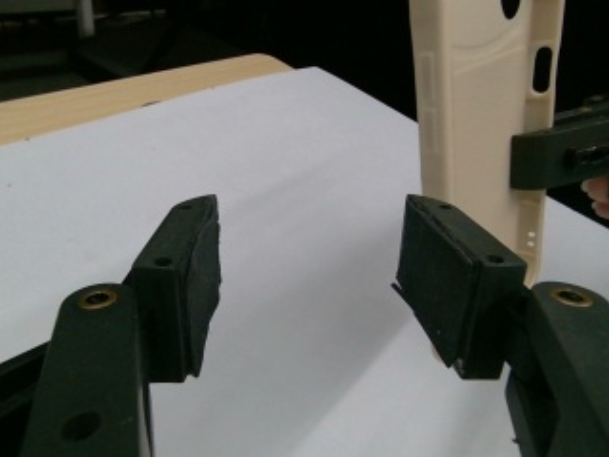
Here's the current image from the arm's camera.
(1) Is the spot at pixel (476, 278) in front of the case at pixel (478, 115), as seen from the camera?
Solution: yes
